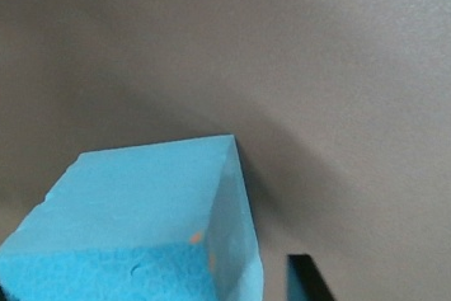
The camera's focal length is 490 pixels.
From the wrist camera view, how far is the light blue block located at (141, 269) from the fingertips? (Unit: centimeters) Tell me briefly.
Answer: 5.3 cm, roughly.
